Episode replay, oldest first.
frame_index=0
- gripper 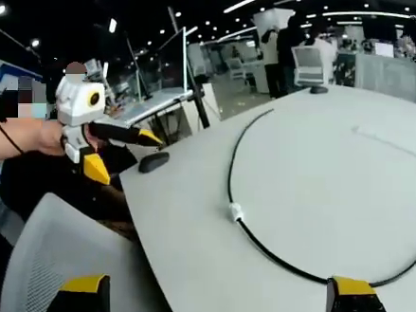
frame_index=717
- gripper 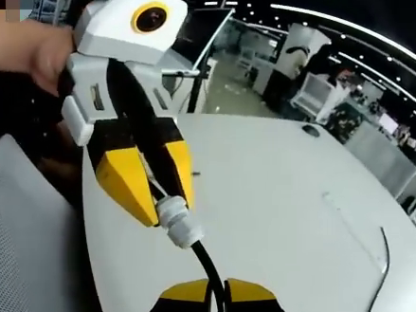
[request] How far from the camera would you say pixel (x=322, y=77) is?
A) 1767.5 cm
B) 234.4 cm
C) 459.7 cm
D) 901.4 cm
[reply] B
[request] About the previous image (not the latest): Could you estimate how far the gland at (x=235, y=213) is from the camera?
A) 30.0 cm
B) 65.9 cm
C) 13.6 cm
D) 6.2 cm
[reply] A
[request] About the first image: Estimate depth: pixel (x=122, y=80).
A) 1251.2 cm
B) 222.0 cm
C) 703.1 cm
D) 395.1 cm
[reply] D
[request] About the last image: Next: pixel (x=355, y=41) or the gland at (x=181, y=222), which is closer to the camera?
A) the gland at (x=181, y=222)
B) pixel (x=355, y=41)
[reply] A
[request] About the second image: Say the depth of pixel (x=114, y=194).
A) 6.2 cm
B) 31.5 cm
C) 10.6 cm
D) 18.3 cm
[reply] C
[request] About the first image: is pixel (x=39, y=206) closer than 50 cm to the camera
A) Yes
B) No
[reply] A
